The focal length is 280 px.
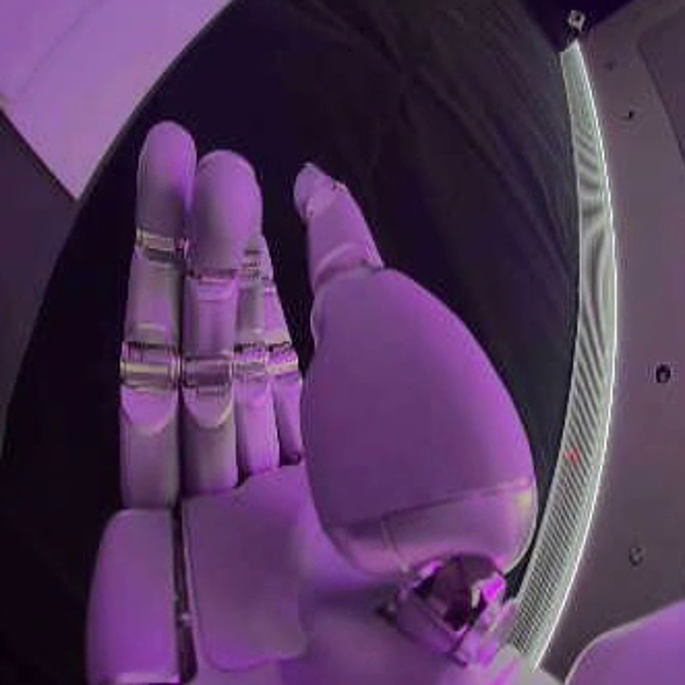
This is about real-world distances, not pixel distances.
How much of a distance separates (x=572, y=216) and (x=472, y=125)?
893mm

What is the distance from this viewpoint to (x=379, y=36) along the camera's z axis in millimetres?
656

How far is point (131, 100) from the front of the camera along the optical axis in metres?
0.16

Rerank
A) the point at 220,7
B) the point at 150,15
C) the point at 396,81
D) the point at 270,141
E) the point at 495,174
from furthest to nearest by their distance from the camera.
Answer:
the point at 495,174
the point at 396,81
the point at 270,141
the point at 220,7
the point at 150,15

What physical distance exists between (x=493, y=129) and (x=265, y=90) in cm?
88.7

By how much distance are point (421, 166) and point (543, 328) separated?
749 mm

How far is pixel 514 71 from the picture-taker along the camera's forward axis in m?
1.03

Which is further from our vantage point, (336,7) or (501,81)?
(501,81)

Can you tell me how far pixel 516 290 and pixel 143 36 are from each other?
1.10 m

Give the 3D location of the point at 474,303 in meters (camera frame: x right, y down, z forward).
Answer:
(0.402, -0.088, 0.794)

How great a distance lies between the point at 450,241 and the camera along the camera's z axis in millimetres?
751

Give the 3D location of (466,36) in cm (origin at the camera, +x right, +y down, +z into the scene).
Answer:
(58.4, -106.5, 86.9)

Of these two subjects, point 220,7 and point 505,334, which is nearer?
point 220,7

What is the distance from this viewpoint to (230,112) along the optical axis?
482 mm

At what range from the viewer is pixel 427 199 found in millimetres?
717

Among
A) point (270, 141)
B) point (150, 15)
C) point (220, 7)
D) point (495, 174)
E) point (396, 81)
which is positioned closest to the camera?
point (150, 15)

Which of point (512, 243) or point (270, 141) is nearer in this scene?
point (270, 141)

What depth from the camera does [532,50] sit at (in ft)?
3.94

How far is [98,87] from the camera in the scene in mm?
115

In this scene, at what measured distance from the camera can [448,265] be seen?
74.8 centimetres

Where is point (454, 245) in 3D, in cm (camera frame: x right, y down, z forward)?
(32.8, -22.0, 75.8)

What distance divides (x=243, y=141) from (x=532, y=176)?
3.951ft

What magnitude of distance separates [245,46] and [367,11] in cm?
45.9
